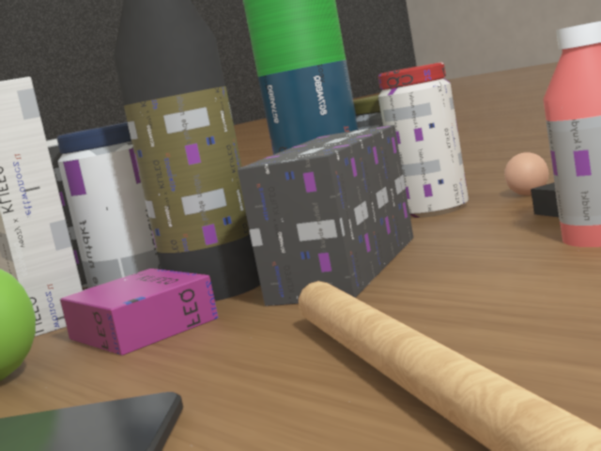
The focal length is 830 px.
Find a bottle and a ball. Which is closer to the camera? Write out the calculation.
Bottle: at (577, 133), depth ≈ 53.9 cm
Ball: at (526, 173), depth ≈ 75.4 cm
Comparison: 53.9 < 75.4
Closer: bottle
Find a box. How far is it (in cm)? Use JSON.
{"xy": [139, 309], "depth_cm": 51.7}
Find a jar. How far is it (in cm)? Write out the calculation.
Position in the image: (425, 138)
Edges: (410, 68), (435, 215)
Span in the image = √((435 − 410)² + (215 − 68)²) = 149 px
Physical span ≈ 13.5 cm
Depth = focal length × physical span / span in the image = 830 × 13.5 / 149 = 75.2 cm
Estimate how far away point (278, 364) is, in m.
0.441
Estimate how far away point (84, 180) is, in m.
0.647
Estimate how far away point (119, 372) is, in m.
0.479
